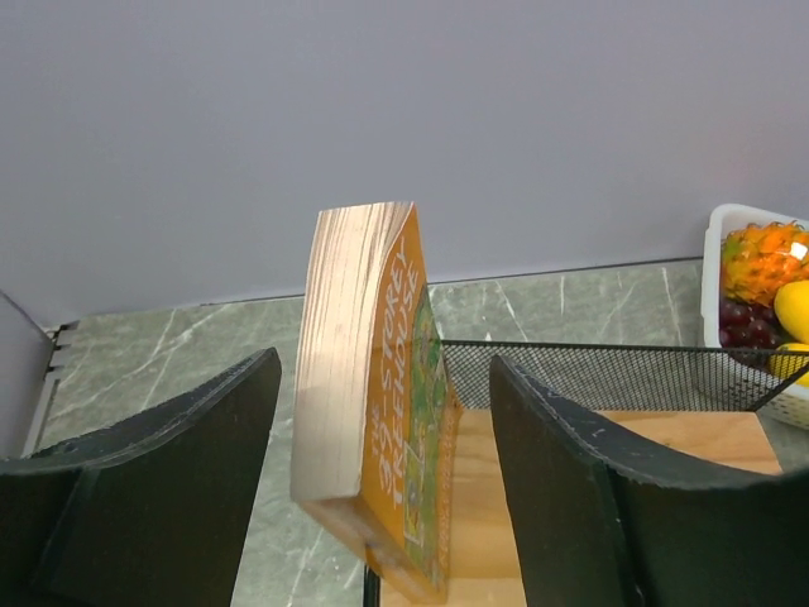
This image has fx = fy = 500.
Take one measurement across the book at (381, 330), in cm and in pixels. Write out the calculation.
Actual span: about 14.7 cm
Edge pixels: (369, 567), (389, 202)
Apparent span = sqrt((389 - 369)^2 + (567 - 202)^2) = 366 px
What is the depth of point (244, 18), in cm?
36.7
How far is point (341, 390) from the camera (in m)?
0.157
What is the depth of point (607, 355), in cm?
31.8
